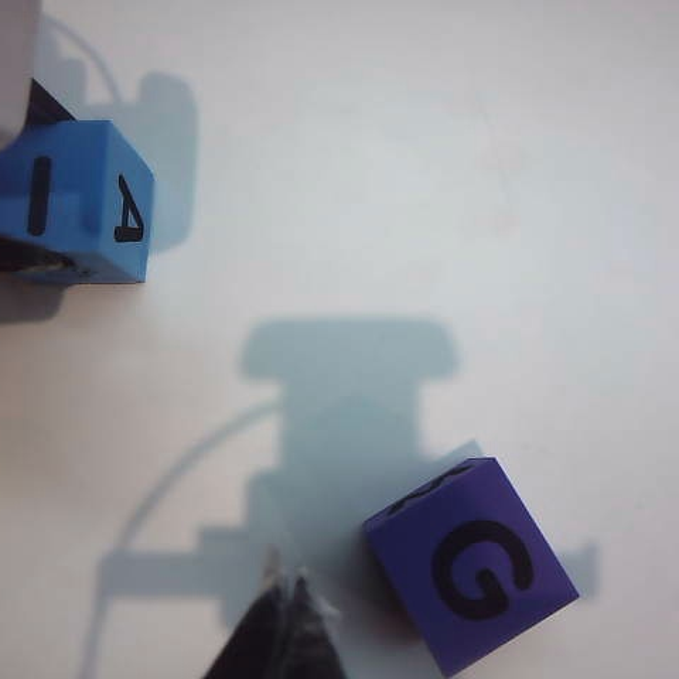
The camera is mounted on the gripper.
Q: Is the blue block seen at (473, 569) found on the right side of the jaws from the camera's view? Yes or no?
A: Yes
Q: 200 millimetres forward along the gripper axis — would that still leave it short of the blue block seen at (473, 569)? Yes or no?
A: No
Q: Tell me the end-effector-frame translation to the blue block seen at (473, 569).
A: 48 millimetres right, 91 millimetres down and 77 millimetres forward
